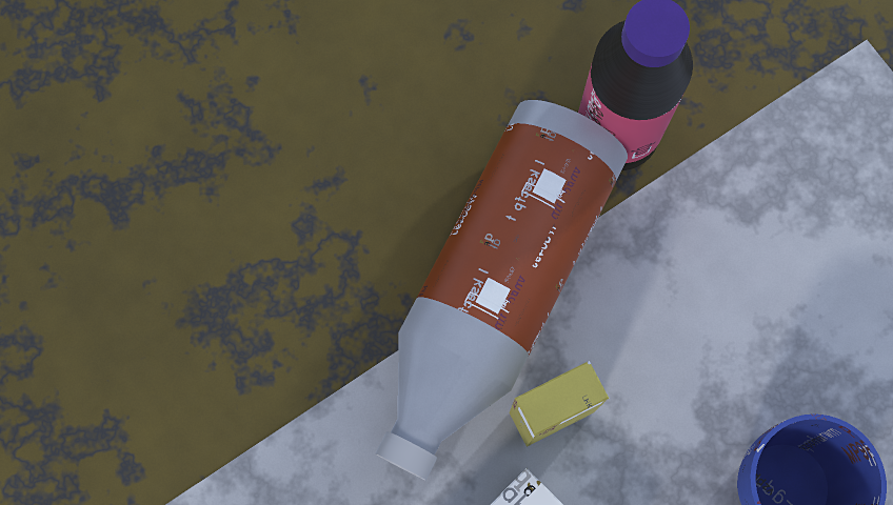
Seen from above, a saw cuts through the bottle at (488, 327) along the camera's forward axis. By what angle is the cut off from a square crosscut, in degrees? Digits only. 63
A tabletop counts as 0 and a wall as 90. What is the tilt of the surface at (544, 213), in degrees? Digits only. 15
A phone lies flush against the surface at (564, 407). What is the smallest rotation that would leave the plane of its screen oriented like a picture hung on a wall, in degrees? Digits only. 90
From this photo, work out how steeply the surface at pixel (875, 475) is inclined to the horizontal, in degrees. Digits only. 88
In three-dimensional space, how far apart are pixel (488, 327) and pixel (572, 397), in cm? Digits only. 6
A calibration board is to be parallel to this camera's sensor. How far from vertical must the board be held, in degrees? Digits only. 77
